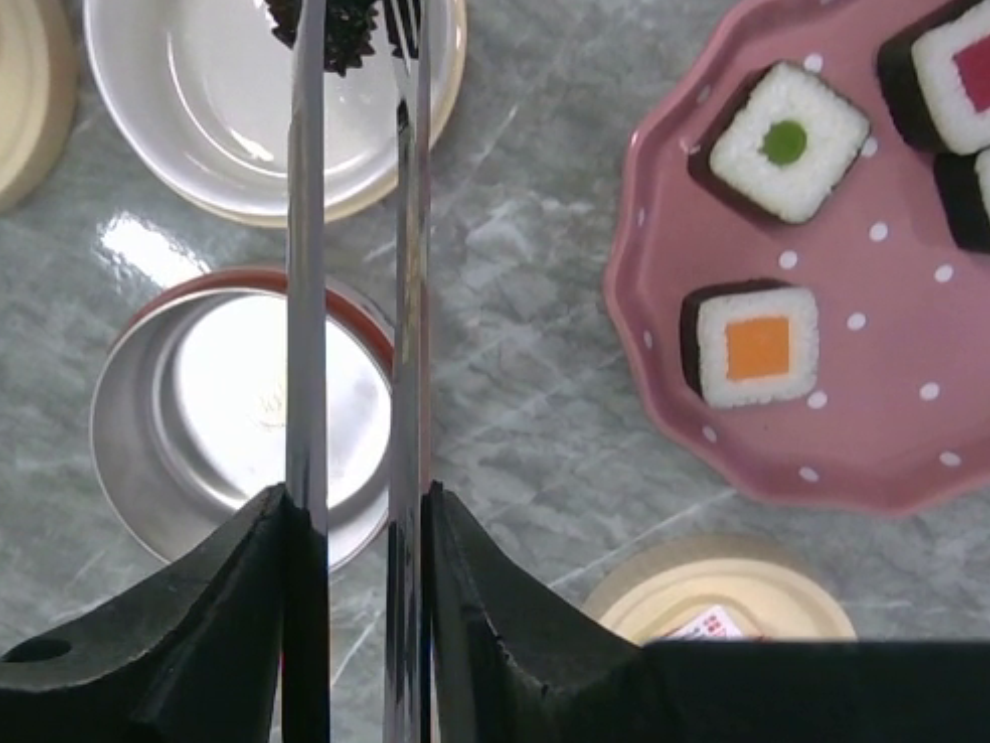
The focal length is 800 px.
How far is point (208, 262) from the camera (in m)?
0.31
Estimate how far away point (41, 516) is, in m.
0.35
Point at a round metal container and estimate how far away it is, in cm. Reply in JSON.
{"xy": [190, 399], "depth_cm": 31.9}
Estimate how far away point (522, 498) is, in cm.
32.9
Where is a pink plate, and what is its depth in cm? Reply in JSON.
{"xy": [904, 425], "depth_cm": 30.0}
